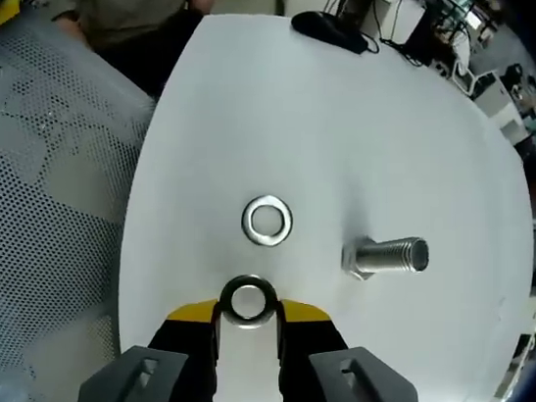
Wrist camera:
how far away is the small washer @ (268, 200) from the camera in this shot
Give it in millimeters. 150 millimeters
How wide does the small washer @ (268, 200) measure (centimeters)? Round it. 4 centimeters
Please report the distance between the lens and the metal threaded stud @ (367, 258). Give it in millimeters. 112 millimeters
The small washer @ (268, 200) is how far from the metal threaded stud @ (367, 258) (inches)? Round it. 3 inches
